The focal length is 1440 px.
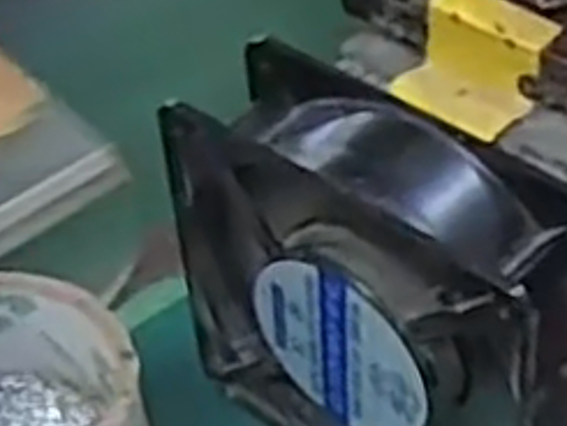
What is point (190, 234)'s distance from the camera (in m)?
0.423

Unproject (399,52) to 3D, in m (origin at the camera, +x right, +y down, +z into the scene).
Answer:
(0.035, -0.048, 0.434)

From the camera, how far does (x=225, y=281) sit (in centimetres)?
43.1

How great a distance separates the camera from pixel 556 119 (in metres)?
0.404

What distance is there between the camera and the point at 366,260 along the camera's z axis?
367 mm

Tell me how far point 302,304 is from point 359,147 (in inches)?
2.12

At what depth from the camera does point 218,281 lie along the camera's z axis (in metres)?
0.431

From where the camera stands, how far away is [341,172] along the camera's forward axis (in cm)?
35.1

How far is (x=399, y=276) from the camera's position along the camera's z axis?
362 mm

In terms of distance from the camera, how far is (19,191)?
0.448m

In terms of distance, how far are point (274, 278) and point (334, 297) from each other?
0.076 ft

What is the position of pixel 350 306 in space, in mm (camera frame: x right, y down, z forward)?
(18, 24, 372)

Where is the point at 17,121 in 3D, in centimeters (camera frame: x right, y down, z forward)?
(-8.6, -2.9, 47.1)

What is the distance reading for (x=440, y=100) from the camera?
419 mm
